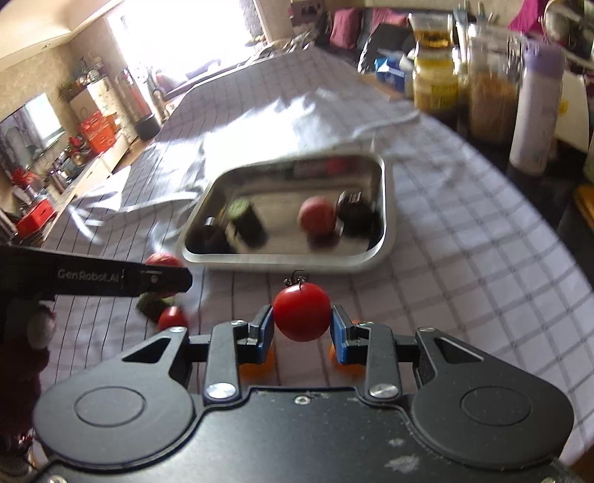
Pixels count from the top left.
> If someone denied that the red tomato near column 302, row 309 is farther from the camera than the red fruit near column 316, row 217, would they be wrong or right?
Right.
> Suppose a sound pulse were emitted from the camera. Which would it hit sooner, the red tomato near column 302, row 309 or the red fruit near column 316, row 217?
The red tomato.
